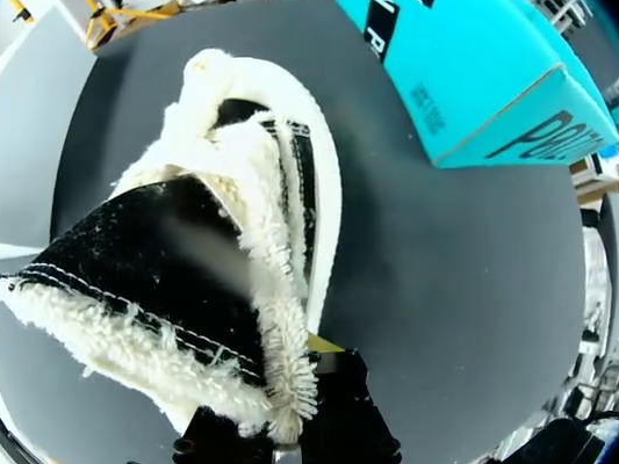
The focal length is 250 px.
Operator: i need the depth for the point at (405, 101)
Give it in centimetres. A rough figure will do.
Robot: 20
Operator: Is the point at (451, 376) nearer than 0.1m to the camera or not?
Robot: nope
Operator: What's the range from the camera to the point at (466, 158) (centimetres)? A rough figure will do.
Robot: 18
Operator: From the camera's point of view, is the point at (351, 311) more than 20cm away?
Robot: nope
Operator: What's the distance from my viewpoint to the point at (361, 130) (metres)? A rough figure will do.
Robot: 0.20
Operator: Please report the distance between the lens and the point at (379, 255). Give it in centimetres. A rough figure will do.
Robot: 18
